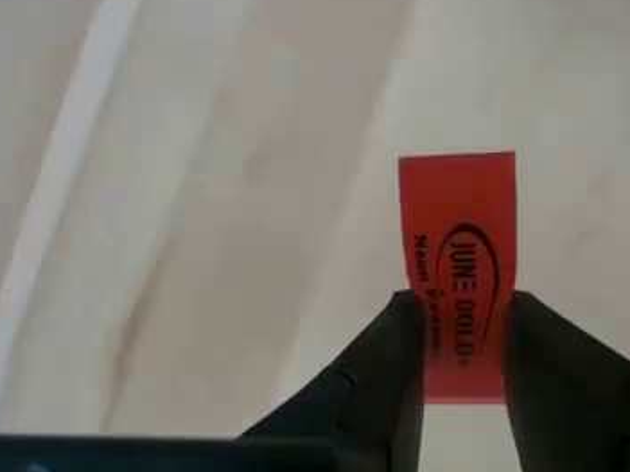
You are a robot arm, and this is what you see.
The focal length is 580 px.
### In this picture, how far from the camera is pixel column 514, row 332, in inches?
3.4

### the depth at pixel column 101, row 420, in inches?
7.3

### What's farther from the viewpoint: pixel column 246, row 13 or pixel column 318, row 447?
pixel column 246, row 13

